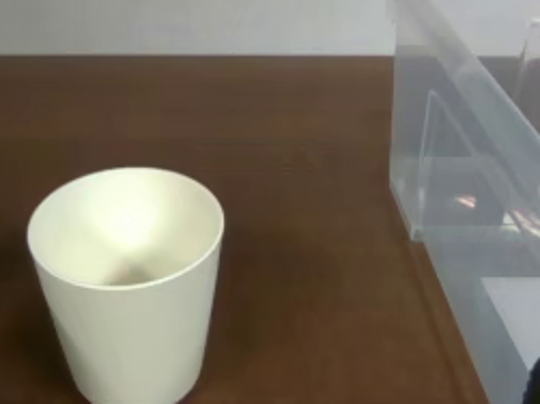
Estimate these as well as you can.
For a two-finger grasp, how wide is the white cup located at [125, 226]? 6.6 cm
